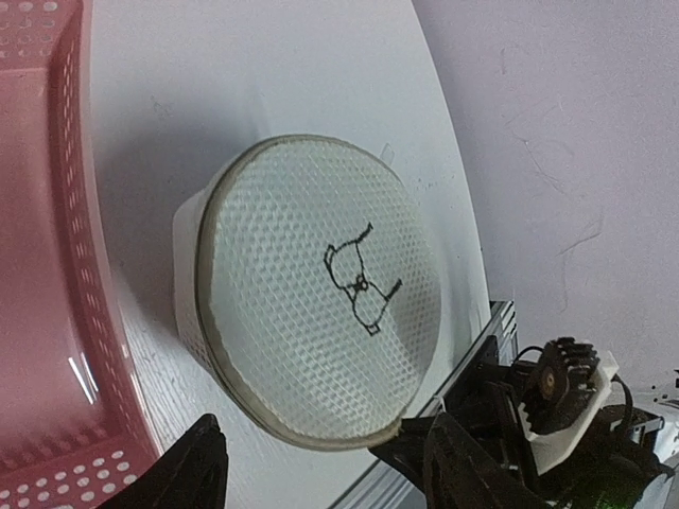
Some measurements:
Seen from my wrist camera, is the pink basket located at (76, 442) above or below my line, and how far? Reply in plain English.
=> Move 0.110 metres down.
